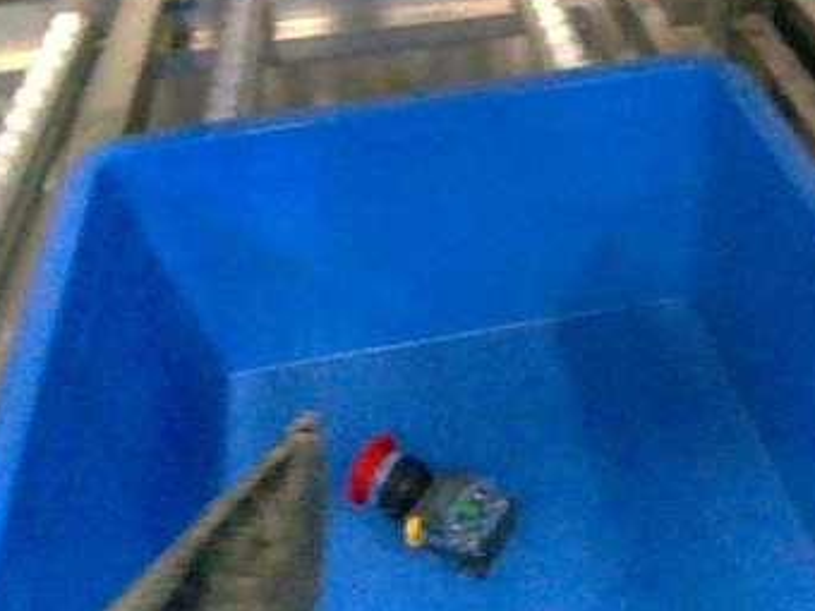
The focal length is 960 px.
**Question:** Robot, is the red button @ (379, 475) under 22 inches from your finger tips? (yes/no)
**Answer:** yes

